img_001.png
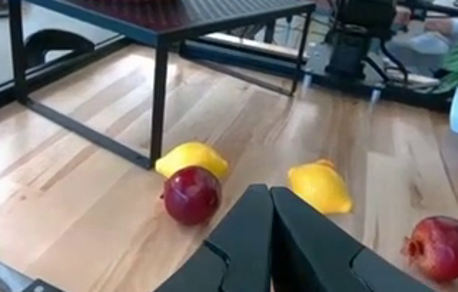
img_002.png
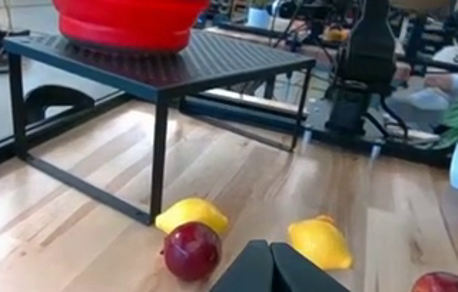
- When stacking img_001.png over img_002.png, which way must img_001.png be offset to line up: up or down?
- Down
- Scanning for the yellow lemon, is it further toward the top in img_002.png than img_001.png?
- No
